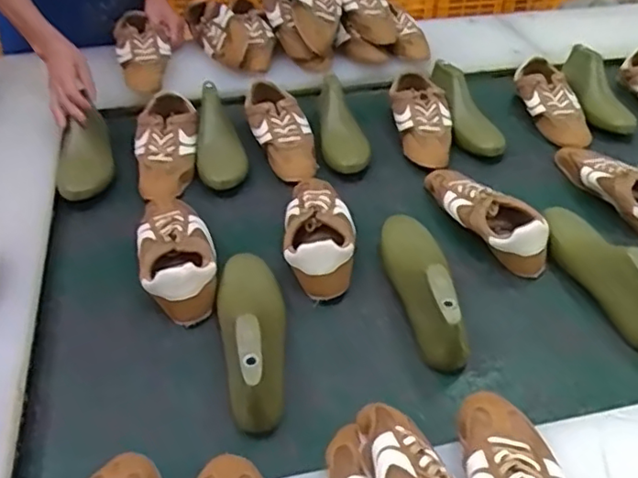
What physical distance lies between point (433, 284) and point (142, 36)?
836 mm

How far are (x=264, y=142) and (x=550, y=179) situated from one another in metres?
0.514

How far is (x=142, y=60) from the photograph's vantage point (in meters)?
1.177

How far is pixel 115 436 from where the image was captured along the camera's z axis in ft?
2.286

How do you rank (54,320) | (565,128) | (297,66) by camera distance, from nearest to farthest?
(54,320) → (565,128) → (297,66)

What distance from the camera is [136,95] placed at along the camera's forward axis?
113.0 centimetres

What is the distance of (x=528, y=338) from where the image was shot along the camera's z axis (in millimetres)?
798

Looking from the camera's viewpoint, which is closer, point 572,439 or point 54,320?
point 572,439

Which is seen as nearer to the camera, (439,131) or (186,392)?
(186,392)

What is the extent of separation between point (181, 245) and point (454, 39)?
0.835 meters

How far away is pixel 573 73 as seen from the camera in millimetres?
1284

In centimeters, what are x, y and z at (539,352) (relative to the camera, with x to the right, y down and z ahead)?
(27.9, 14.3, 78.1)

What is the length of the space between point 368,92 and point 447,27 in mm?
299

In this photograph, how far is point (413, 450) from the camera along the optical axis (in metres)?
0.533

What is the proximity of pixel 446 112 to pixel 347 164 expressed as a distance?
0.248m

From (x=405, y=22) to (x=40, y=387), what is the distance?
1012 mm

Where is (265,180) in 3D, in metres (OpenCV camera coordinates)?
(-0.092, -0.099, 1.053)

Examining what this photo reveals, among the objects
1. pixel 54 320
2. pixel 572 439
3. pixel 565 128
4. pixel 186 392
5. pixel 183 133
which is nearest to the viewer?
pixel 572 439

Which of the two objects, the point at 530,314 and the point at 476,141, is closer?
the point at 530,314

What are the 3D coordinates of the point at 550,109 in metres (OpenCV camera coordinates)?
(0.444, -0.249, 1.184)

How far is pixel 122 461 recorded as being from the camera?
1.925ft

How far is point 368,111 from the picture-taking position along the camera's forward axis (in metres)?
1.223

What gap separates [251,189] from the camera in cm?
103.9
